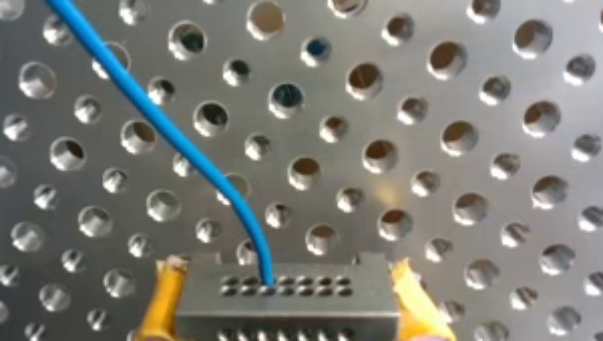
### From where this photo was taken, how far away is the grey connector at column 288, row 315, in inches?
4.3 in.

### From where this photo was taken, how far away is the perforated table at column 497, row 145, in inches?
6.2 in.

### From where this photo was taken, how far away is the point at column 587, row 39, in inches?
5.9 in.

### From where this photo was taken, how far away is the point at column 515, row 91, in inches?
6.0 in.

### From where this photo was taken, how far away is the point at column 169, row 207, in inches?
6.6 in.

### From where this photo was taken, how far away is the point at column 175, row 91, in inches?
6.0 in.

